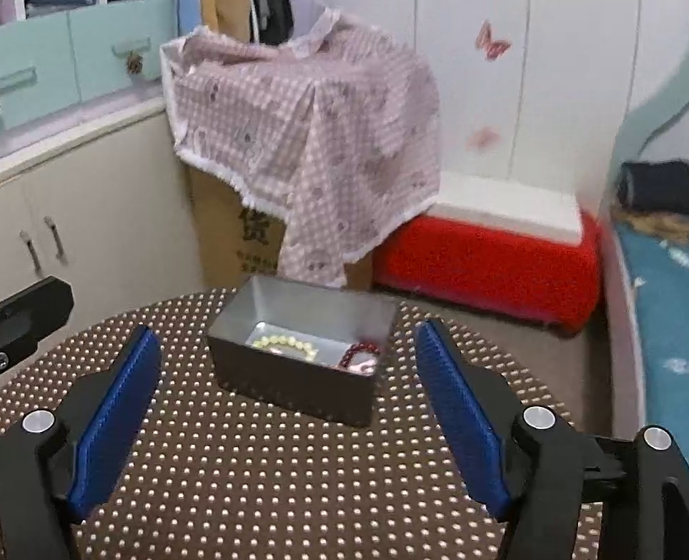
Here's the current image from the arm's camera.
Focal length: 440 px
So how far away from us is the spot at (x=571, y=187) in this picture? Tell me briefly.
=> 1.48m, roughly.
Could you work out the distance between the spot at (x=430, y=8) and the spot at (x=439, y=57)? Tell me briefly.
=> Straight line: 0.18m.
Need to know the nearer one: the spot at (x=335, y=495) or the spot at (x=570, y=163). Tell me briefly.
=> The nearer one is the spot at (x=335, y=495).
